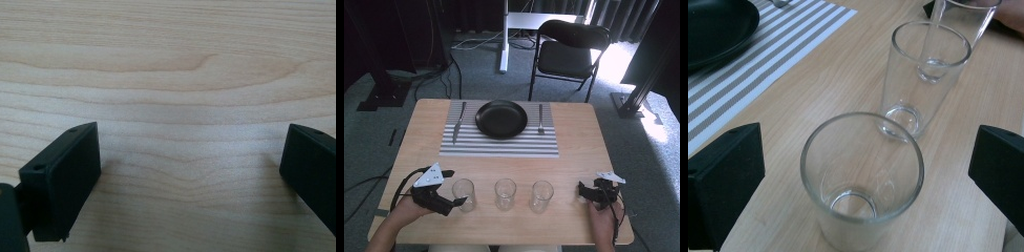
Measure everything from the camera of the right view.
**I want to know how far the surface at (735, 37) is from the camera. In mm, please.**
The camera is 342 mm from the surface at (735, 37).

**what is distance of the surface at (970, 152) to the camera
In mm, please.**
Looks like 255 mm.

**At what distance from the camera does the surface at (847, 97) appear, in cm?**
Roughly 29.4 cm from the viewpoint.

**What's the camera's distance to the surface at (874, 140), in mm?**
Maybe 148 mm.

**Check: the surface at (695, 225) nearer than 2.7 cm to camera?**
no

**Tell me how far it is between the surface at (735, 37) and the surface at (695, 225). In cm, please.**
About 35.5 cm apart.

